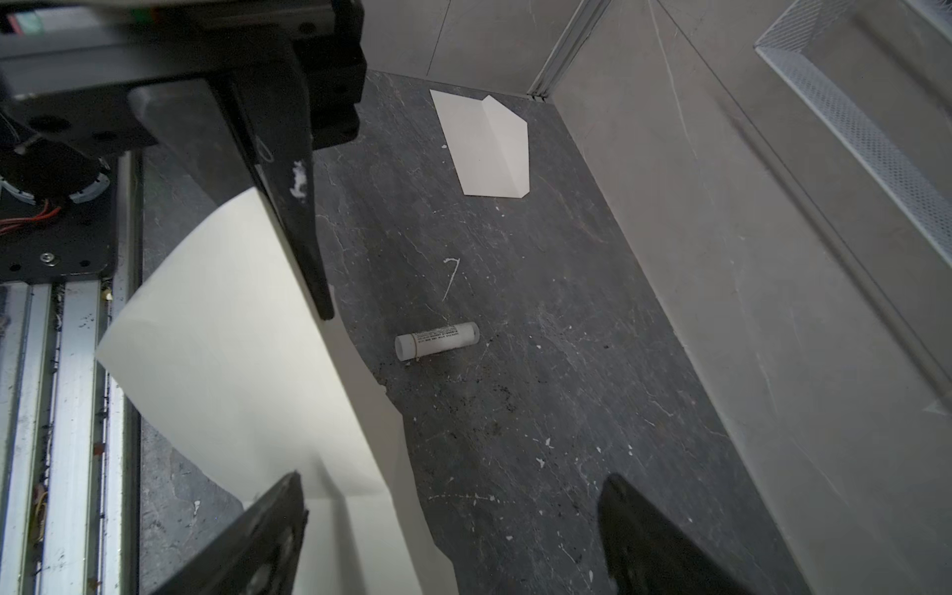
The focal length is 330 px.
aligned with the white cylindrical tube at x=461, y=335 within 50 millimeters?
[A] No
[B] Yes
A
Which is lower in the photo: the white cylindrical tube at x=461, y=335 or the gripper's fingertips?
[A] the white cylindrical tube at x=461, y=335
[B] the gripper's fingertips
B
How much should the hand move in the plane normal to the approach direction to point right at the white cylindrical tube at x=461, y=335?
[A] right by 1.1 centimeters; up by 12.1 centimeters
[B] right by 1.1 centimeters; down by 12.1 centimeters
B
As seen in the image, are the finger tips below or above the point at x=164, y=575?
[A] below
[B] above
B
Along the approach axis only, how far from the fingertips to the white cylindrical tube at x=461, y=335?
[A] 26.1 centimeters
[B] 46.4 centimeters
A
